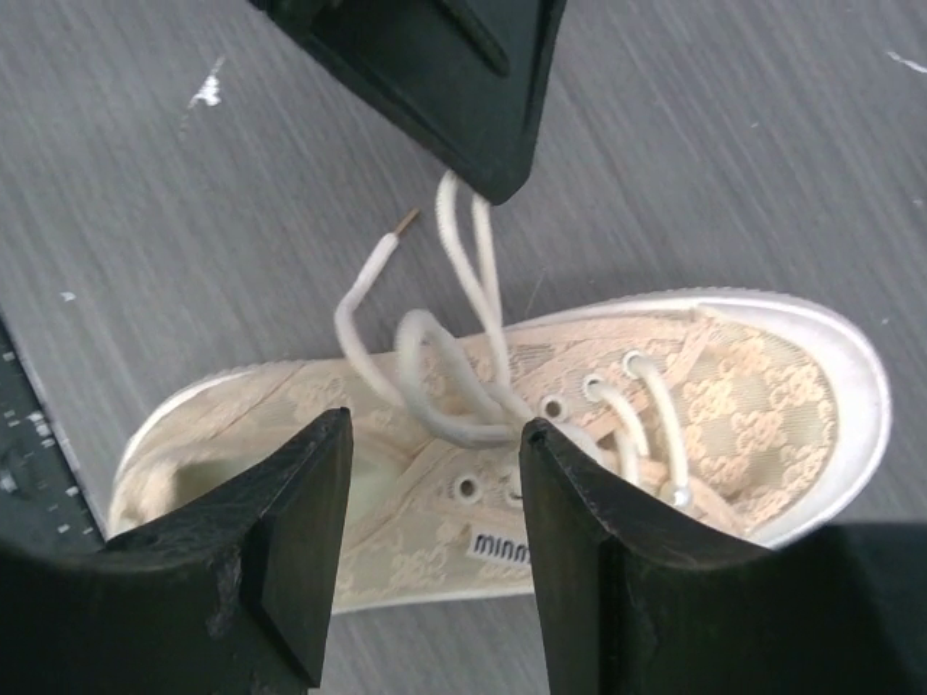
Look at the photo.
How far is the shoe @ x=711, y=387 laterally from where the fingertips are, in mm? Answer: 91 mm right
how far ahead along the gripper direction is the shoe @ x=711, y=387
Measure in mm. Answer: 42 mm
